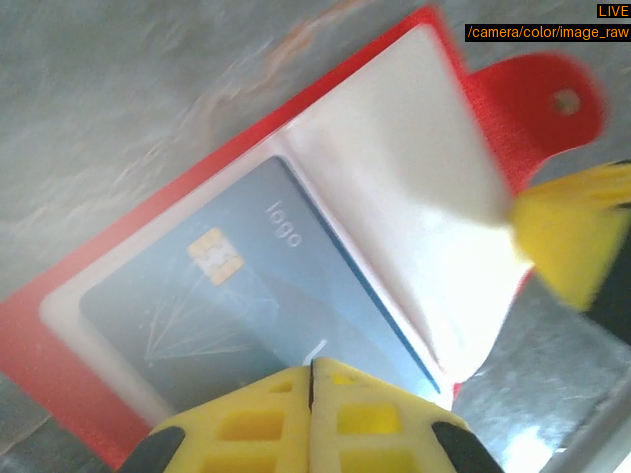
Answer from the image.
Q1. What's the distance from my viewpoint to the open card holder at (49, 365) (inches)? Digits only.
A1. 2.9

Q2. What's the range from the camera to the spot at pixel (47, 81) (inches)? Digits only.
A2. 3.3

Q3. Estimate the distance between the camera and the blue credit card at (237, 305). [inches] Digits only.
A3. 3.4

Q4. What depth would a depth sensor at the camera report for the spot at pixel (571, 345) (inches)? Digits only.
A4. 6.7

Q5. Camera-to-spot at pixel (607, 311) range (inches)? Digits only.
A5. 4.4

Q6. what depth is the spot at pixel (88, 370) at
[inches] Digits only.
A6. 3.0

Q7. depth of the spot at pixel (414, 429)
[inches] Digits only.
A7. 2.4

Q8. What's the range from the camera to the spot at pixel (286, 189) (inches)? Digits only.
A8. 3.7

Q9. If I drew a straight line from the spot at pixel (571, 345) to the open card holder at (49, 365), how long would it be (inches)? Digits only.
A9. 7.6

